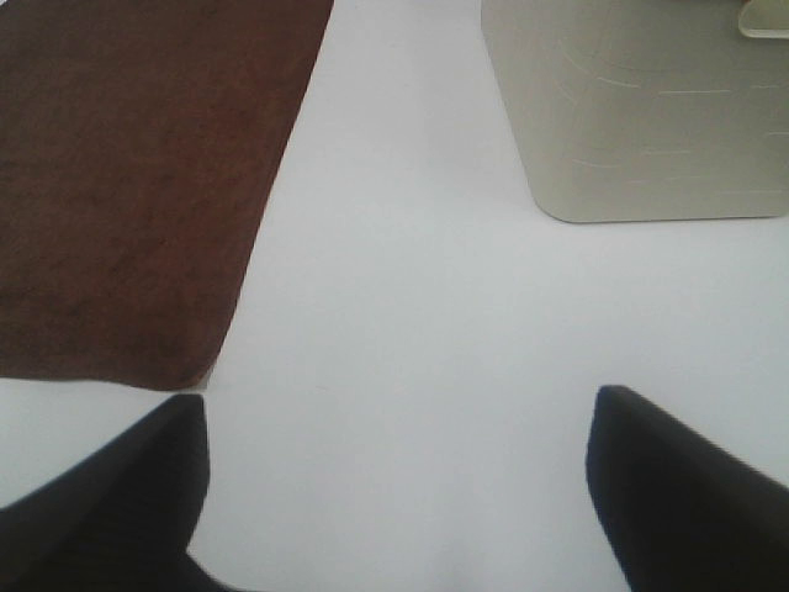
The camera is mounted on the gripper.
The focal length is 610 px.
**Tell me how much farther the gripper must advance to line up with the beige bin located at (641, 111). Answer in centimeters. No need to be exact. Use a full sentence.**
Along the gripper's pointing direction, the beige bin located at (641, 111) lies ahead of the fingertips by 28 cm.

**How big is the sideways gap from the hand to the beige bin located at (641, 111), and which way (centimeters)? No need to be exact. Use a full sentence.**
Lining my fingers up with the beige bin located at (641, 111) takes a sideways move of 16 cm right.

